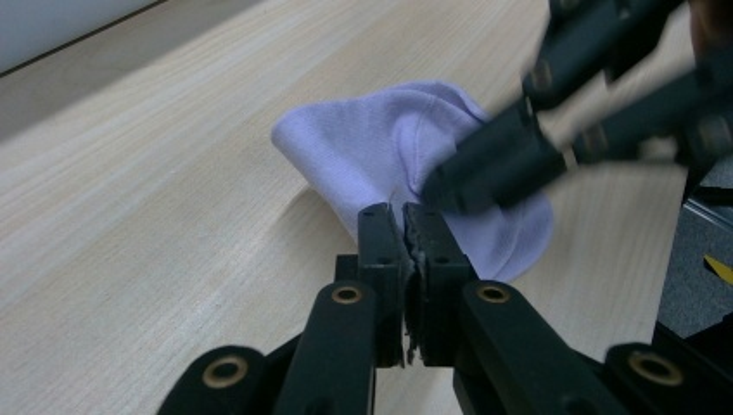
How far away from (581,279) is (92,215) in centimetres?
19.6

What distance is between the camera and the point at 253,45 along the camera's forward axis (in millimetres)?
191

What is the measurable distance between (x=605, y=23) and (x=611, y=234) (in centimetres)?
11.6

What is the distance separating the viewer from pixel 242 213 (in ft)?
0.476

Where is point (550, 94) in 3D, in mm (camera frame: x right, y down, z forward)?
(51, -32, 104)

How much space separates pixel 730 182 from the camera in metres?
0.911

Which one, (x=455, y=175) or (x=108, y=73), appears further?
(x=108, y=73)

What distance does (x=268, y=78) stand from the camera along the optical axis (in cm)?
18.2

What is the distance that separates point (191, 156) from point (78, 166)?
0.040 m

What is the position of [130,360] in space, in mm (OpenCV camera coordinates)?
(-72, 47, 114)

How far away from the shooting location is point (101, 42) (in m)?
0.172

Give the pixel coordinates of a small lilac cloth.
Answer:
(372, 147)

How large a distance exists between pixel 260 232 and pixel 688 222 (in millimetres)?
1092

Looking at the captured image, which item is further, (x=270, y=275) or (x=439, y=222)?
(x=270, y=275)

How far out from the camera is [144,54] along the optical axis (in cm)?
17.4

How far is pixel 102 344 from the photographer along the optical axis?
11.5 centimetres

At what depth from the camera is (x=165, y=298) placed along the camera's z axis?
12.5cm

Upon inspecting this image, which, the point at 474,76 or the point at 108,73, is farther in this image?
the point at 474,76
